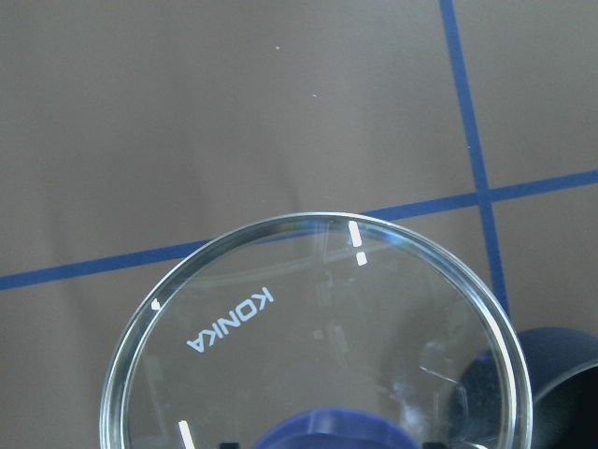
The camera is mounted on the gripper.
> Find the lid. Give the pixel, then the depth in cm.
column 319, row 318, 25 centimetres
